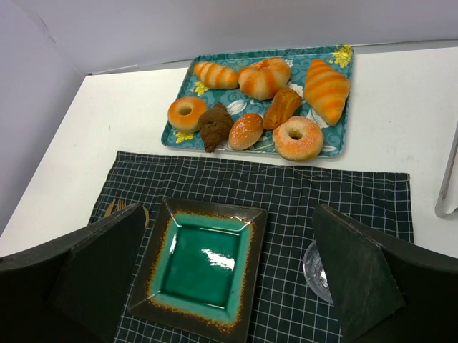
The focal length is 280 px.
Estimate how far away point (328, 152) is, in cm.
49.1
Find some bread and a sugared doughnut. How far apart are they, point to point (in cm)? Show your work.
Bread: at (326, 89), depth ≈ 49.3 cm
Sugared doughnut: at (298, 138), depth ≈ 50.1 cm
Gap across the image ≈ 9.9 cm
Depth gap = 50.1 - 49.3 = 0.8 cm
Straight-line distance = sqrt(gap across the image^2 + depth gap^2) = sqrt(9.9^2 + 0.8^2) = 9.9 cm
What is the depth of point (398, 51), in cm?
54.1
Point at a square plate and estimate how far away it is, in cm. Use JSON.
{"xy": [195, 285], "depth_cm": 45.8}
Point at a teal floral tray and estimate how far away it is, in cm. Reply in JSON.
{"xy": [338, 56], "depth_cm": 57.6}
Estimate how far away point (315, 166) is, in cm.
49.1
